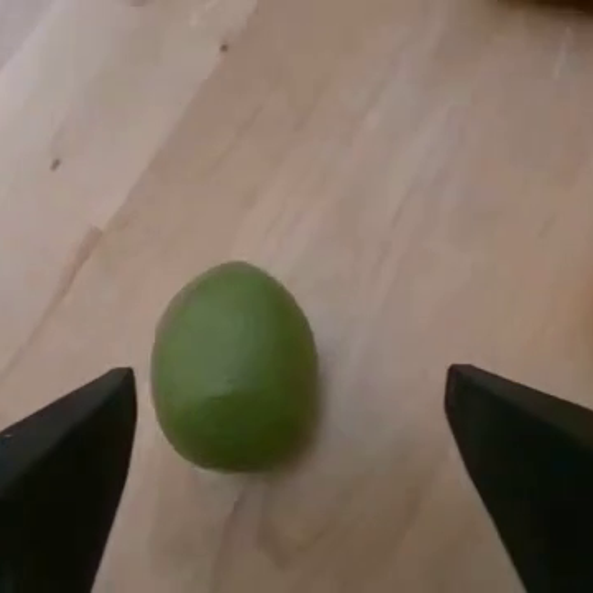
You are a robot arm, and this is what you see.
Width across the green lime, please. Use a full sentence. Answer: The real width of the green lime is roughly 4.5cm.
